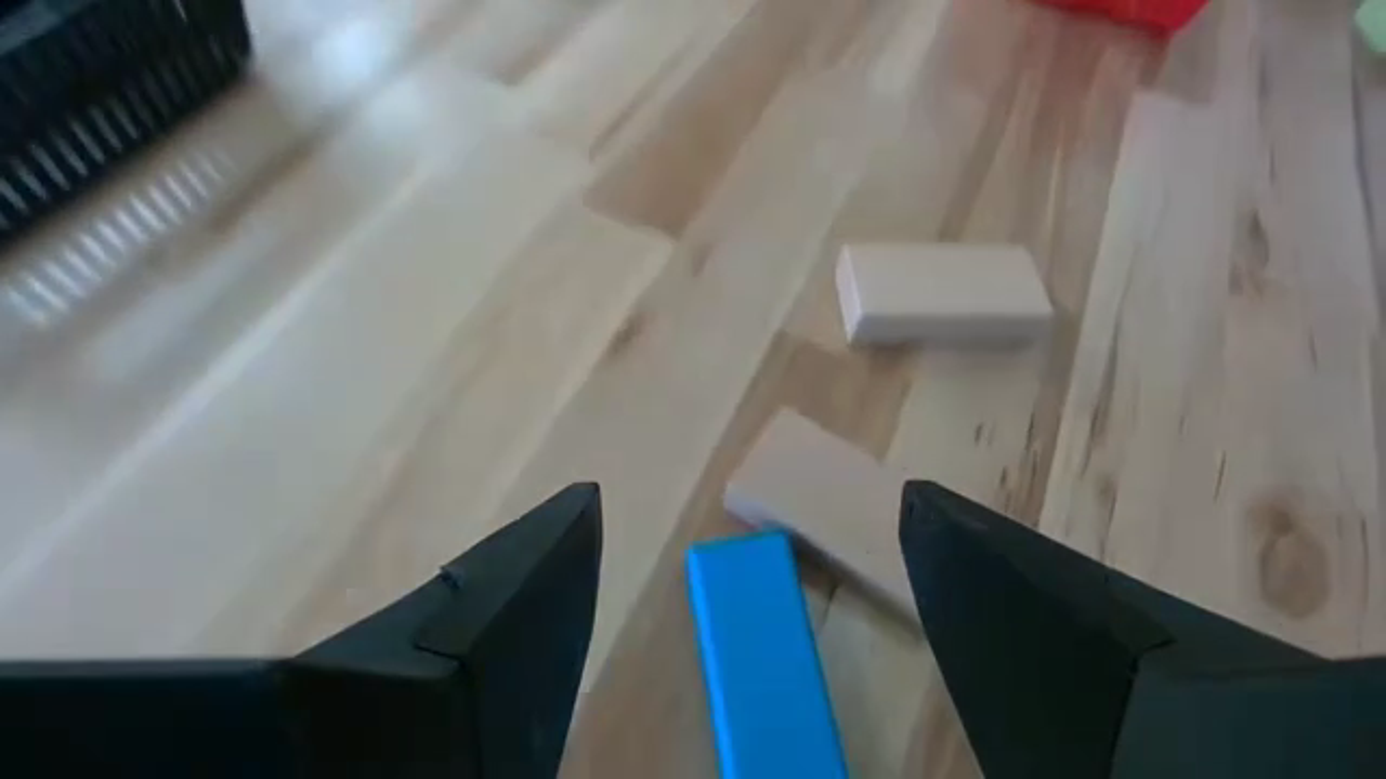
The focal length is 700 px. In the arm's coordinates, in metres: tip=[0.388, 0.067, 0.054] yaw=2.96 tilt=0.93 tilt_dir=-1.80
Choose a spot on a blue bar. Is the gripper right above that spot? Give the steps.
Blue bar: at (759, 654)
Where the gripper would land: (728, 623)
Gap right in the picture ~ 0.006 m
Gap up in the picture ~ -0.007 m
Picture right, in the arm's axes = (cos(yaw), sin(yaw)) = (cos(2.96), sin(2.96)) = (-0.984, 0.181)
Picture up, in the arm's axes = (-sin(yaw), cos(yaw)) = (-0.181, -0.984)
Move = gap right * picture right + gap up * picture up = 0.006 * (-0.984, 0.181) + (-0.007) * (-0.181, -0.984) = (-0.005, 0.008) m
Target = tip + move = (0.388, 0.067) + (-0.005, 0.008) = (0.383, 0.075) m
Distance to move = sqrt((-0.005)**2 + 0.008**2) = 0.009 m
Lined up (within 0.02 m)? 0.009 < 0.02, so yes
